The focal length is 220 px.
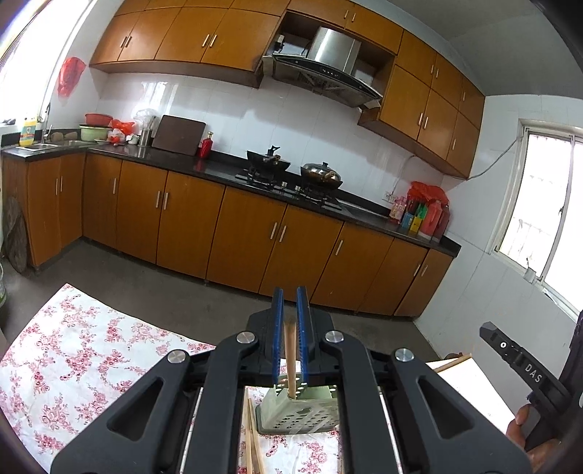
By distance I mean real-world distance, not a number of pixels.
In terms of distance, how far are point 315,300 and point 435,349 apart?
4.040 feet

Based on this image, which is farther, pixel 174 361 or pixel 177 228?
pixel 177 228

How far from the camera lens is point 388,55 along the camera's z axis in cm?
122.0

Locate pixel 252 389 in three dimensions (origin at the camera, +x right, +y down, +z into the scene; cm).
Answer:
(-6.4, 25.5, 31.0)

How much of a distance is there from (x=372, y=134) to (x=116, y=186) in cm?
207.8

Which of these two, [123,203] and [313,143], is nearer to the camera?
[123,203]

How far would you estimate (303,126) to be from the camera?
5.554 ft

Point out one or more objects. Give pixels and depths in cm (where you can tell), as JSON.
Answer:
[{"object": "chopstick", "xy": [290, 361]}, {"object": "holder", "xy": [297, 412], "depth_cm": 20.5}]

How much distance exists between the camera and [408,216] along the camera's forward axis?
1877 millimetres

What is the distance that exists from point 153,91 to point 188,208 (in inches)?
50.51

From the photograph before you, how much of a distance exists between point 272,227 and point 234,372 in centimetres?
131.4

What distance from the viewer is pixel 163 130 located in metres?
1.49

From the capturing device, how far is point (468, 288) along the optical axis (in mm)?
1389

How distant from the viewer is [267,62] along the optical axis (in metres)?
1.18

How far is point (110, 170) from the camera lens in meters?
1.09

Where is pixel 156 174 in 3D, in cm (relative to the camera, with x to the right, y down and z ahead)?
(-82.1, -38.0, 116.3)

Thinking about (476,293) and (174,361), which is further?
(476,293)

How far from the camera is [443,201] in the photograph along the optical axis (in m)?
1.76
